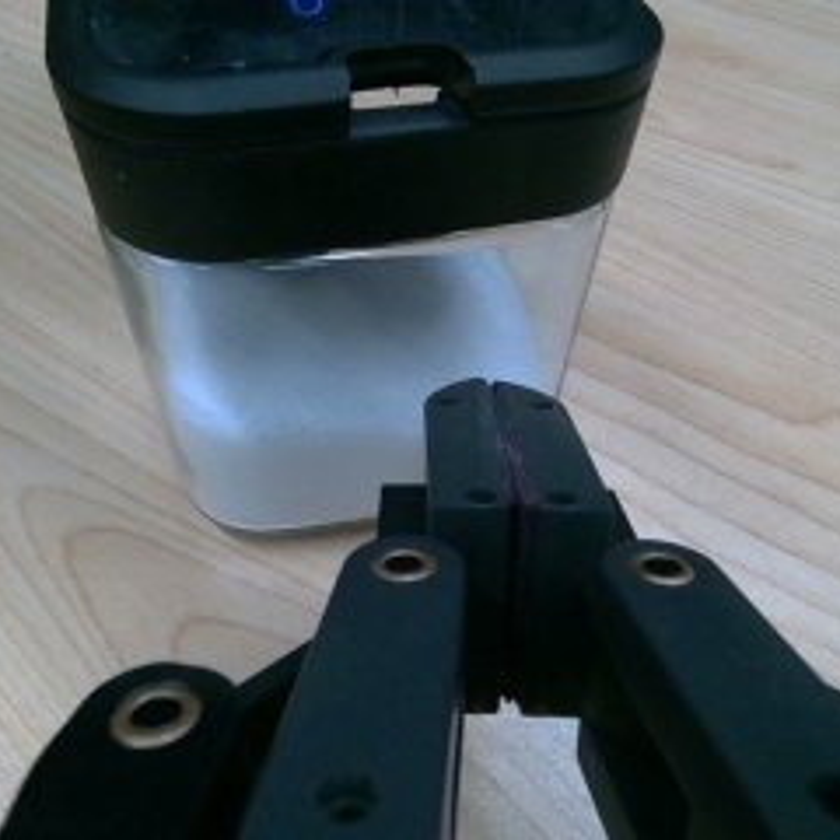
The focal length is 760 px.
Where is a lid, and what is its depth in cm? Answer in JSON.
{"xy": [243, 166], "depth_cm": 8.0}
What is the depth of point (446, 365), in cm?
11.9
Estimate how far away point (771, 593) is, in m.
0.140
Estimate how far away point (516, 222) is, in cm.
9.6
